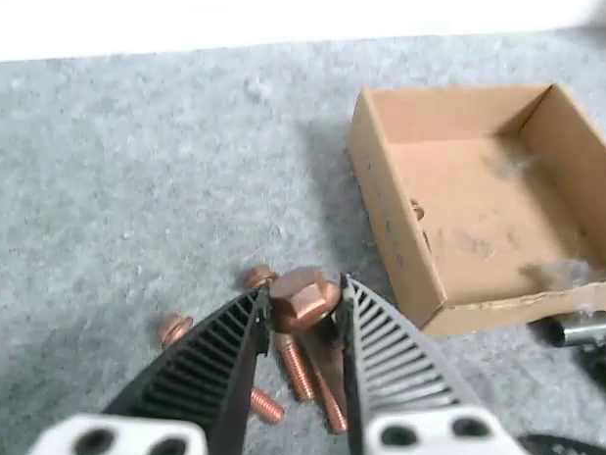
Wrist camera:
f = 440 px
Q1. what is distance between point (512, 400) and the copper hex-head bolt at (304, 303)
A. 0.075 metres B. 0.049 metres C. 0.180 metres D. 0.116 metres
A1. C. 0.180 metres

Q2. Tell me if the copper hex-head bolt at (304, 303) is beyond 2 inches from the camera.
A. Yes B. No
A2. A. Yes

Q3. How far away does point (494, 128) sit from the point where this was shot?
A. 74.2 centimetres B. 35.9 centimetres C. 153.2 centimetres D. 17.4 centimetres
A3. B. 35.9 centimetres

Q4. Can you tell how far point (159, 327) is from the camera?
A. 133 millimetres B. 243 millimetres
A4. B. 243 millimetres

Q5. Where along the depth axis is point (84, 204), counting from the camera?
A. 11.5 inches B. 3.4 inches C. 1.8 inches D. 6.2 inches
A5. A. 11.5 inches

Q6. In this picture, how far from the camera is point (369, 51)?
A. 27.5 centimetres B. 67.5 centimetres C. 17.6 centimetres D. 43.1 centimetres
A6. D. 43.1 centimetres

